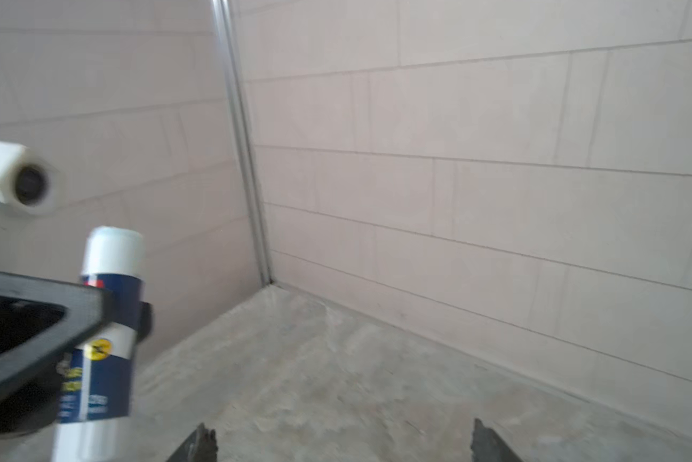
The separation between the fingertips and the blue-and-white glue stick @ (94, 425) measures 11 centimetres.
